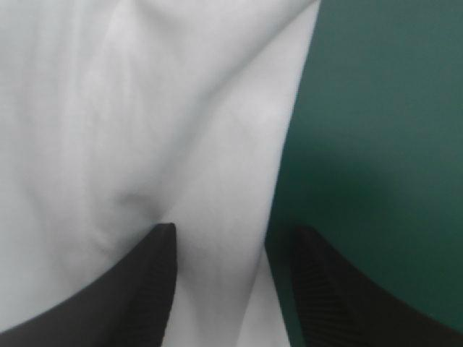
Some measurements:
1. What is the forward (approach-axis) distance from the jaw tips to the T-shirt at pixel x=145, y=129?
~1.3 centimetres.
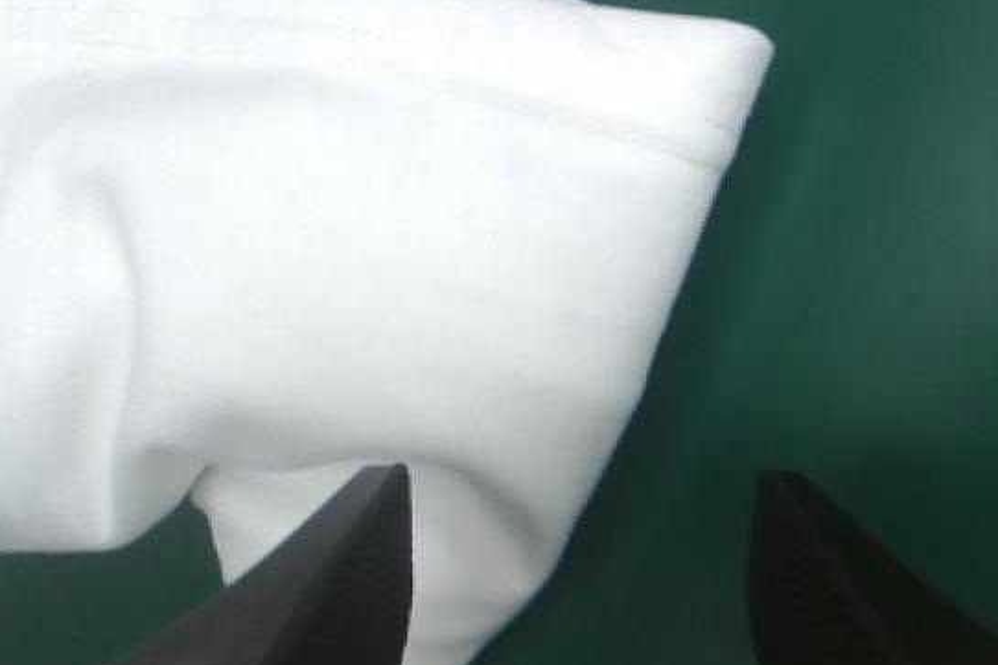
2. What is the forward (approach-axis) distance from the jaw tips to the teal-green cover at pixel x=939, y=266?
~3.2 centimetres.
